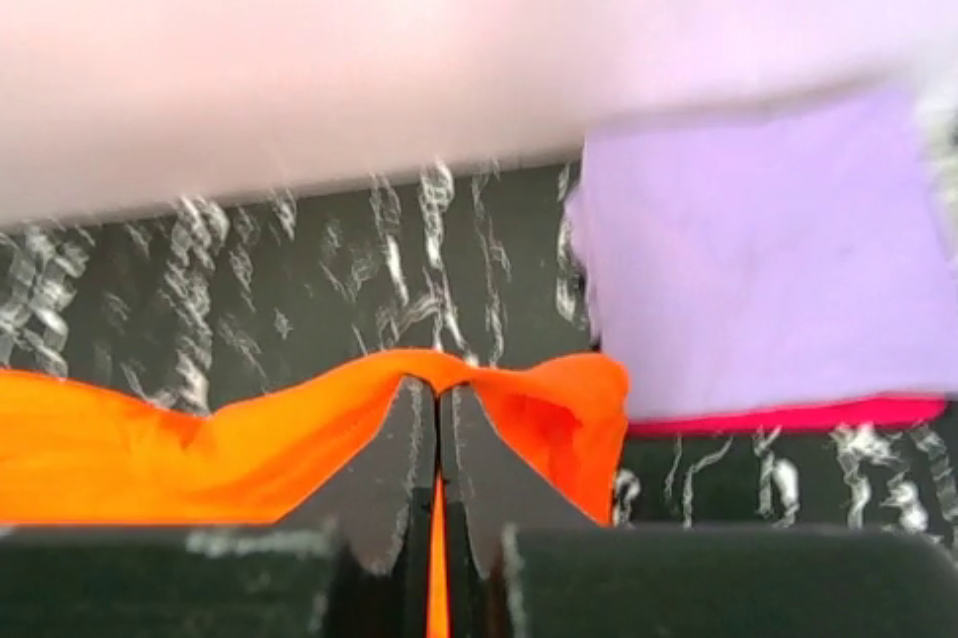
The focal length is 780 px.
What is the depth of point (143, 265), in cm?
67.9
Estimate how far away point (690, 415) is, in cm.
50.8
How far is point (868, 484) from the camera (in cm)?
48.8
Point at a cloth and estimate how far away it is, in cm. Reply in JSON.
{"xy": [765, 253], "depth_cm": 52.6}
